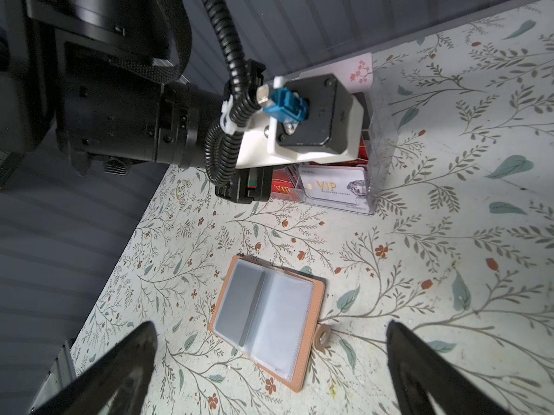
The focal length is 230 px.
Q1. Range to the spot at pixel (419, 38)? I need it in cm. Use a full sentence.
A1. The z-distance from the camera to the spot at pixel (419, 38) is 34.1 cm.

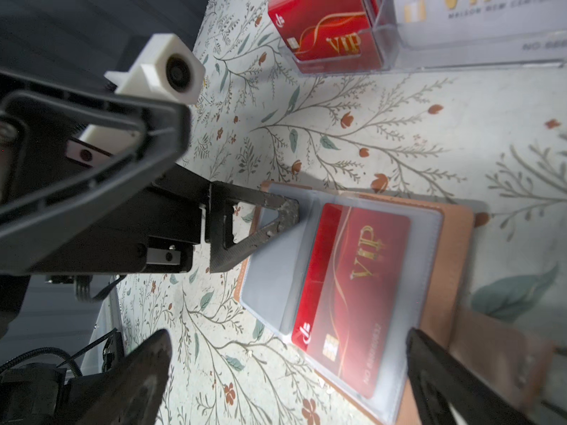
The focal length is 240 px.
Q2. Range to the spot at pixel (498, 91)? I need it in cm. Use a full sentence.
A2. The z-distance from the camera to the spot at pixel (498, 91) is 11.0 cm.

